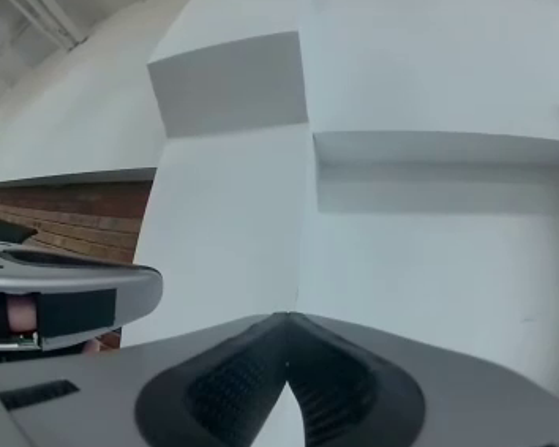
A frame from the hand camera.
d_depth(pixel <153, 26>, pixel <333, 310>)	47.6 cm
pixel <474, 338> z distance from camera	45.5 cm
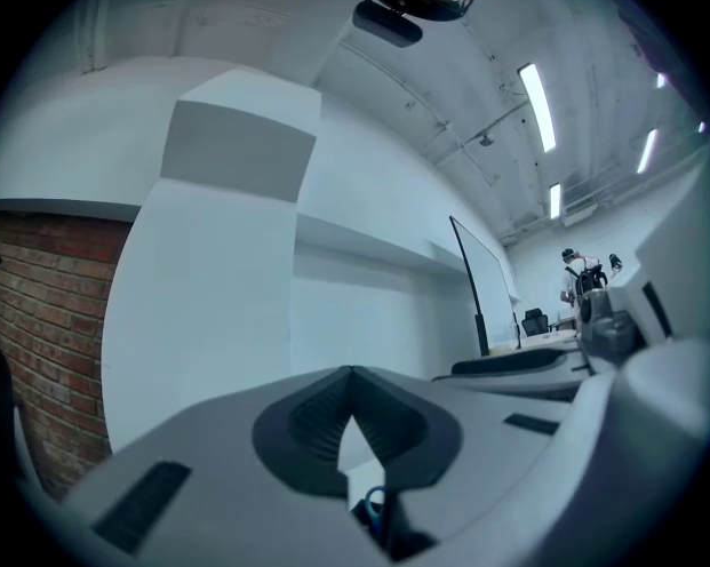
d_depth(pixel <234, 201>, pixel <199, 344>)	11.4 cm
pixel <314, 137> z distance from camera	38.0 cm
